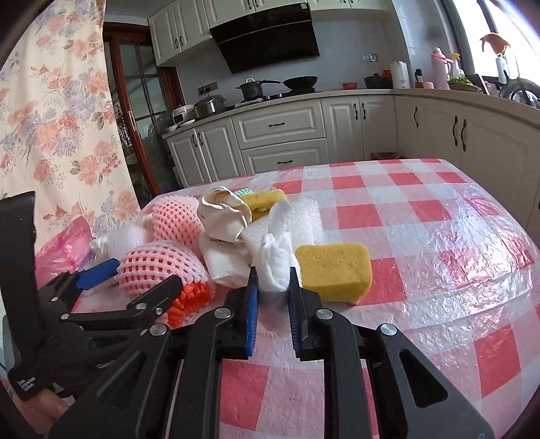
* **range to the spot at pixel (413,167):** 354 millimeters
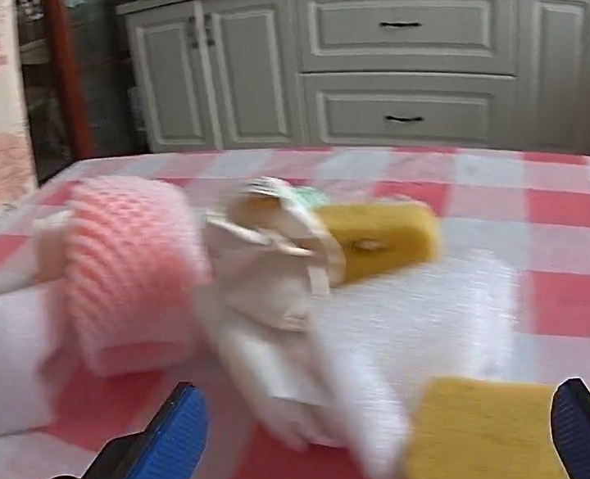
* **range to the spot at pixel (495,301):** 173 millimeters
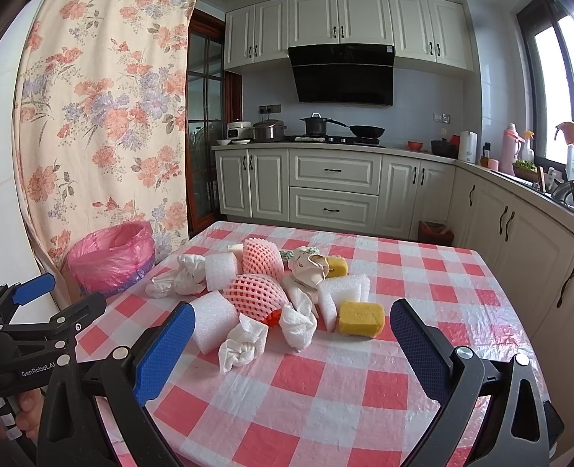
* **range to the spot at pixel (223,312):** 294 millimeters
